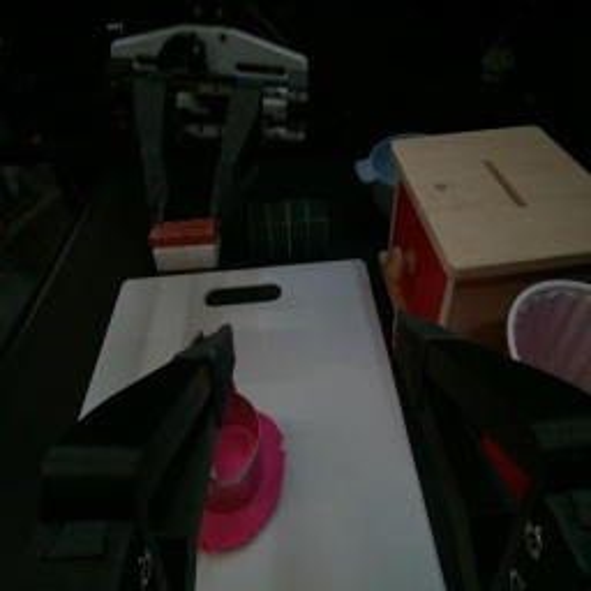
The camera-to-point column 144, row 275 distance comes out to 431 mm.
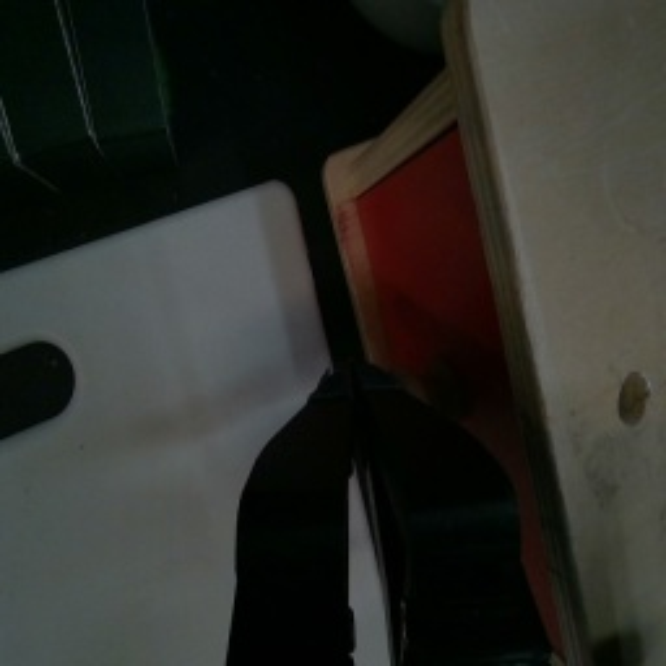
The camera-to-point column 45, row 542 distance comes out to 164 mm.
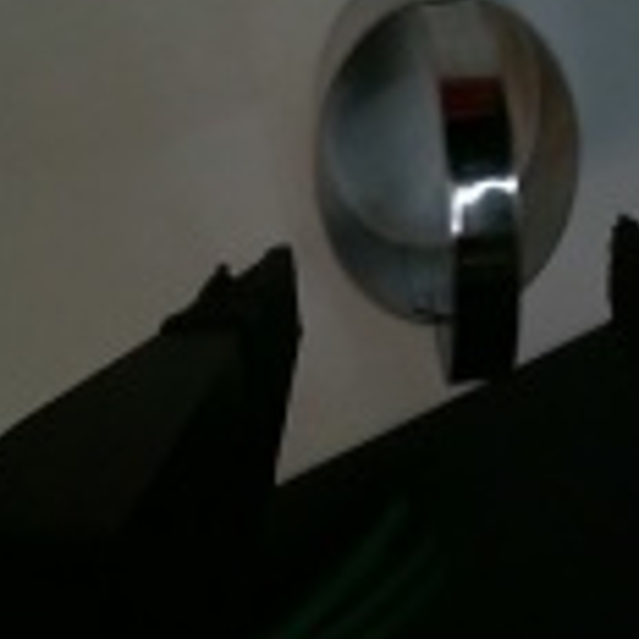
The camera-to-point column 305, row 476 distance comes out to 244 mm.
